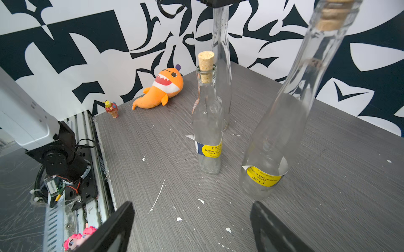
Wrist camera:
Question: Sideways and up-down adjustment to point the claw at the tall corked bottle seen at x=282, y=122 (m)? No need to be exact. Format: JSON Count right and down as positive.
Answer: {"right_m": 0.11, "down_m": -0.01}

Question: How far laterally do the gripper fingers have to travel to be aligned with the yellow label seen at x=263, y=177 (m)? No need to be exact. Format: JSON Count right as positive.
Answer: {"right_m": 0.11}

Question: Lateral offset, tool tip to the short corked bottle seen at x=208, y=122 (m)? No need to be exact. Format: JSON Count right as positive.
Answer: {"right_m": 0.02}

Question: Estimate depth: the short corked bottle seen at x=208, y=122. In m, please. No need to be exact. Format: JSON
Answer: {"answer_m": 0.24}

